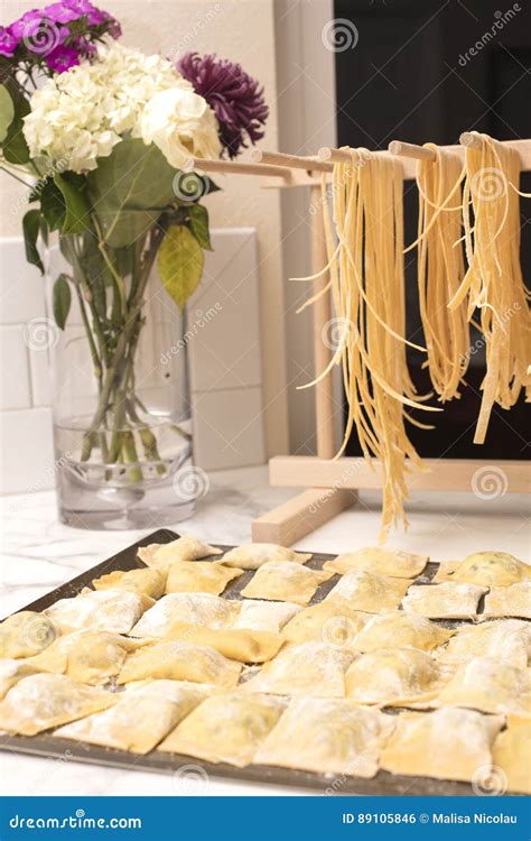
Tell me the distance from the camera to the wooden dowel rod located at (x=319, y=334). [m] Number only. 1.44
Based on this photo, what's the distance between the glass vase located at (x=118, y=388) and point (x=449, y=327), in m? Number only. 0.27
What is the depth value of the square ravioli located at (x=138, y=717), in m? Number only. 1.03
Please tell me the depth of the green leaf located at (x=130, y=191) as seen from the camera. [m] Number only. 1.36
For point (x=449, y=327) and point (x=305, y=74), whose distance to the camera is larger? point (x=305, y=74)
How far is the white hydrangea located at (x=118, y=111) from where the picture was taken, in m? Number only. 1.35
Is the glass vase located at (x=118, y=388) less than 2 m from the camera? yes
